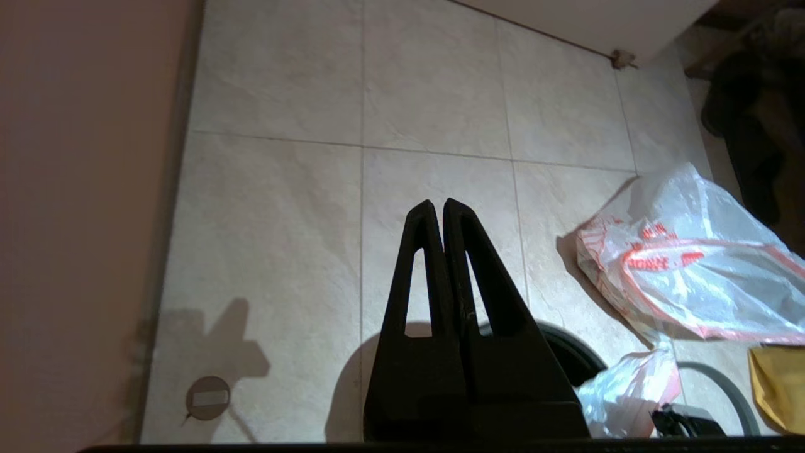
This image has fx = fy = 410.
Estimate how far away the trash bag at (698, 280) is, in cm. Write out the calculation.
Actual size ≈ 27.0 cm
Endpoints: (646, 338), (754, 218)
Apparent size = √((754 - 646)² + (338 - 218)²) = 161 px
Distance = focal length × actual size / apparent size = 410 × 27.0 / 161 = 68.8 cm
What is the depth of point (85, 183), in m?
0.431
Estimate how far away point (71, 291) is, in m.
0.412
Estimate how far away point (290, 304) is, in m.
0.663
